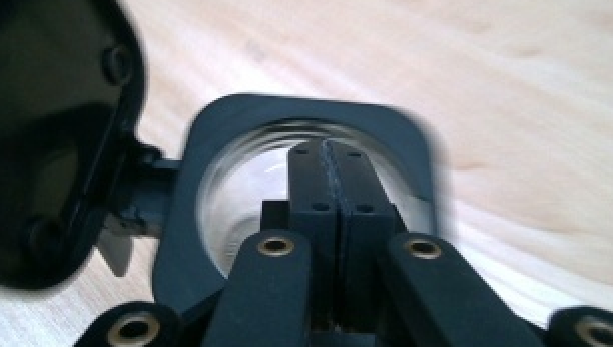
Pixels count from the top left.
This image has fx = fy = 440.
How far away from the viewer does the spot at (237, 37) sit (cm)? Digits only.
26
So how far away from us is the spot at (337, 93) in this picture (cm)? Digits only.
24
Find the depth of the spot at (295, 159). Give it in cm. Digits only.
11
Distance of the spot at (99, 307) from the lens (cm)? Digits only.
18
How far is the spot at (289, 271) from me, looking through this camera (cm)? Digits only.
7
How far back from the lens is the spot at (573, 335) (cm)? Digits only.
6
Find the distance between the spot at (577, 187) and the camera. Give it in cm. Digits only.
22
How much is the distance from the spot at (573, 335) to the spot at (577, 187) (cm)? Digits only.
19
